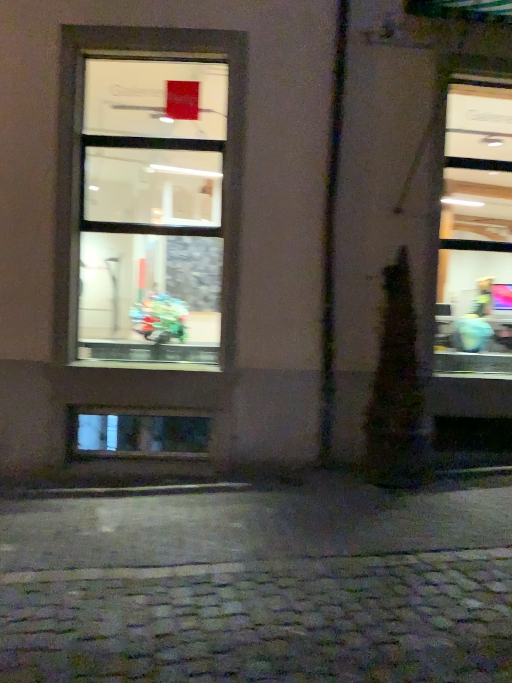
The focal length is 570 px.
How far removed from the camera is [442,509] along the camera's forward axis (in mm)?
4473

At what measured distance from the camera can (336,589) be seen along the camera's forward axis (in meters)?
3.23

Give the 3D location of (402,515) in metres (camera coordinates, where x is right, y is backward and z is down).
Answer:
(1.15, -4.40, 1.40)

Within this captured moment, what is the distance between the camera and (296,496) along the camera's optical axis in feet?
16.0

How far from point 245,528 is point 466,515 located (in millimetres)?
1700

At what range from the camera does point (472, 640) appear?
2.66 metres

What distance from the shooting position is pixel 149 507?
4.71m

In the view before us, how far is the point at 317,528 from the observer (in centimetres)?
419

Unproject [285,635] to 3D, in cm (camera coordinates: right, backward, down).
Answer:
(15, -273, 145)

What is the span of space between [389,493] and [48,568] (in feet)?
9.14

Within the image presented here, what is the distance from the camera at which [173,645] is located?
2.64 meters

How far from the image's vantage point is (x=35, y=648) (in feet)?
8.71

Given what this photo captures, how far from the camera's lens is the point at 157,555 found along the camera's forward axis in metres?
3.76

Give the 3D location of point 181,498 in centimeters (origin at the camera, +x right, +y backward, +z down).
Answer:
(-63, -488, 142)
